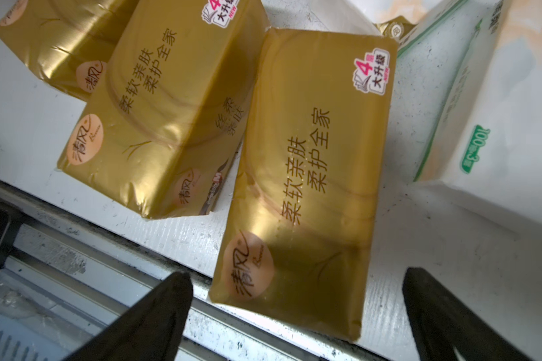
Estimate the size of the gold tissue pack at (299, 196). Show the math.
Physical span ≈ 14.8 cm
Opposite edges: (283, 320), (322, 32)
Span in the image = sqrt((322 - 283)^2 + (320 - 32)^2) = 291 px
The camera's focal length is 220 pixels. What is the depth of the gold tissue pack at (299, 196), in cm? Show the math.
Distance from the camera = focal length * physical span / span in the image = 220 * 14.8 / 291 = 11.2 cm
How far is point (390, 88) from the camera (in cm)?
12.4
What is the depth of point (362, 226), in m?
0.111
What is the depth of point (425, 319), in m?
0.080
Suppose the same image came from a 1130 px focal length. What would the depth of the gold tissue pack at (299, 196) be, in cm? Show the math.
Distance from the camera = focal length * physical span / span in the image = 1130 * 14.8 / 291 = 57.5 cm
